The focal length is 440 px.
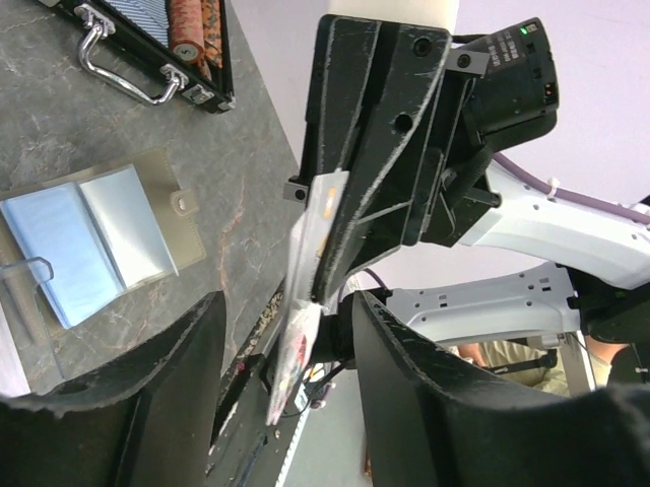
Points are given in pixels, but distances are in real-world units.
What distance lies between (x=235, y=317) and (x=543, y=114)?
365 millimetres

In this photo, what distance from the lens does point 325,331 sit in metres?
0.572

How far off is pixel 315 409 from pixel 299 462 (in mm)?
88

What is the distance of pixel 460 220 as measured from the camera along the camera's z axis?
1.122 ft

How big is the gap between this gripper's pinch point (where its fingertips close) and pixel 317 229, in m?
0.031

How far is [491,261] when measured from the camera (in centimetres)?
82.2

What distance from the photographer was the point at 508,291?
1.577 feet

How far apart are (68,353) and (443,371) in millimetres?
306

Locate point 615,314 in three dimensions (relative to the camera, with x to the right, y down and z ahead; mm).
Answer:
(267, 65, 421)

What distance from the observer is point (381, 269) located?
0.879 metres

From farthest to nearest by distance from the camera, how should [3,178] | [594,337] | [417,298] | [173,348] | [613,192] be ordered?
[613,192]
[417,298]
[594,337]
[3,178]
[173,348]

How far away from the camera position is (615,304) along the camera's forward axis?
16.64 inches

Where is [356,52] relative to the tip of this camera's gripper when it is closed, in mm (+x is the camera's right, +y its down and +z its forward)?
(26, -99, 36)

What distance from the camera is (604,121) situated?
663 millimetres

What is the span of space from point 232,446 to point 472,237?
1.019ft

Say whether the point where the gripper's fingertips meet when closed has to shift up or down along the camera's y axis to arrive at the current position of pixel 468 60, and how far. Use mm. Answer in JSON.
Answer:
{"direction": "up", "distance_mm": 101}

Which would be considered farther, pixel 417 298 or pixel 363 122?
pixel 417 298

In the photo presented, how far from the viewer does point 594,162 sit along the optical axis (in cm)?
68.9

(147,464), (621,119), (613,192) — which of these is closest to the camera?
(147,464)

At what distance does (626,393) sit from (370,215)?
15.5 cm

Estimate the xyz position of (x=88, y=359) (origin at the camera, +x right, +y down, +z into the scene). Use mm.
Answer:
(-177, 87, 317)

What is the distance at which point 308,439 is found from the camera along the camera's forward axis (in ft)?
1.929

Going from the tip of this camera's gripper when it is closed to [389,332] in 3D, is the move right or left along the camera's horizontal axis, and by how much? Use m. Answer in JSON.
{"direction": "right", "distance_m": 0.028}

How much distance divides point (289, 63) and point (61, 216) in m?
0.516

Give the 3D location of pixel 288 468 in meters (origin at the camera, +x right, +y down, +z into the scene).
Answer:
(-0.044, 0.271, 0.525)

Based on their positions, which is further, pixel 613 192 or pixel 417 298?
pixel 613 192

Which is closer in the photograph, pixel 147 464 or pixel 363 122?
pixel 147 464
